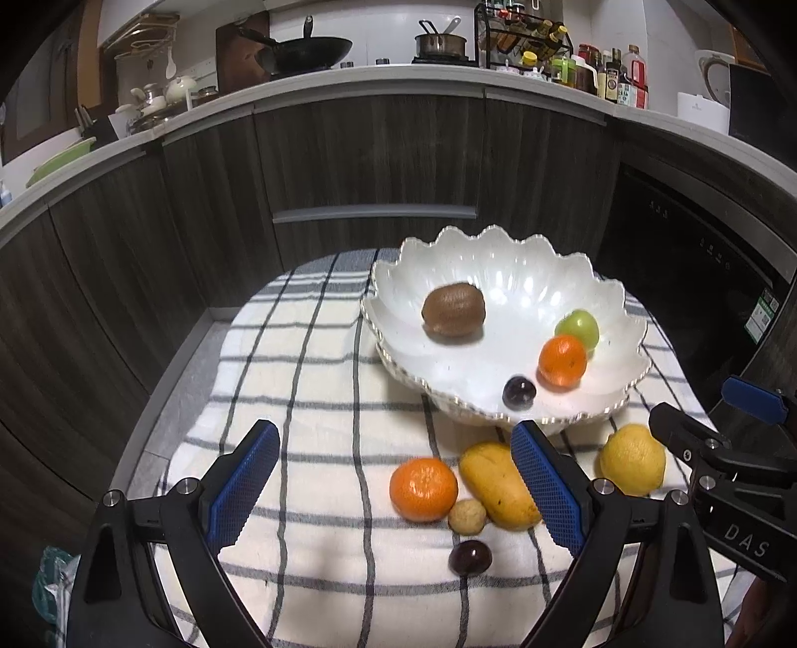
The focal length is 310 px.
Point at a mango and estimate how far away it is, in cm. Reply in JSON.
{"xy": [496, 486], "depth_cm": 17.5}
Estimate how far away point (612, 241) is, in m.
0.674
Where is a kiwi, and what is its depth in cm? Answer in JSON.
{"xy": [454, 309], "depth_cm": 28.2}
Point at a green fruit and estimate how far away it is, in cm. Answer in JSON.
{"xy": [578, 327], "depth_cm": 25.7}
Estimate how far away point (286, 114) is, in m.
0.587
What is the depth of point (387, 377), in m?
0.286
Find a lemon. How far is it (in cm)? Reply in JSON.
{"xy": [633, 459], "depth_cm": 15.9}
